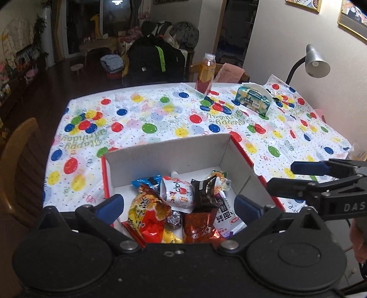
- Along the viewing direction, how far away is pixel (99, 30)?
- 3.229 m
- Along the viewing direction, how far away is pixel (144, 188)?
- 0.291 m
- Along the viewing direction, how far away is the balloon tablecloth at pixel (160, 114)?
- 0.571 m
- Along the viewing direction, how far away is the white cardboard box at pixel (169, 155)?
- 0.354 m
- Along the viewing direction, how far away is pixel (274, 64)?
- 1.000 m
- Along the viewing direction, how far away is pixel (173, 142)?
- 0.332 m
